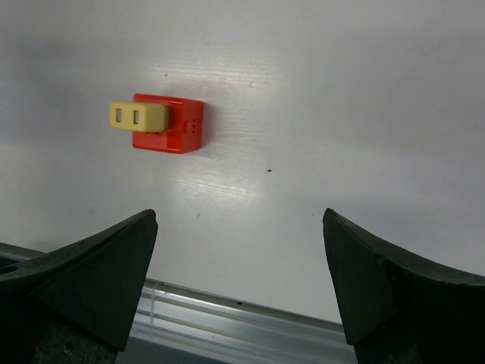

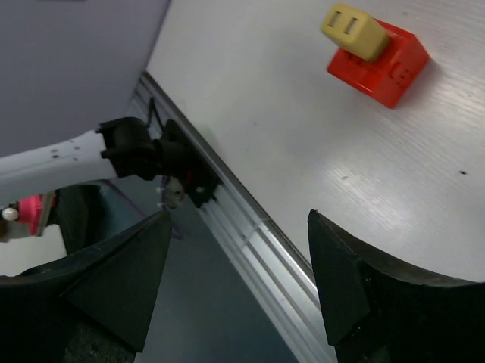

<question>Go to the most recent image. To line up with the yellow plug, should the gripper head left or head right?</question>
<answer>right</answer>
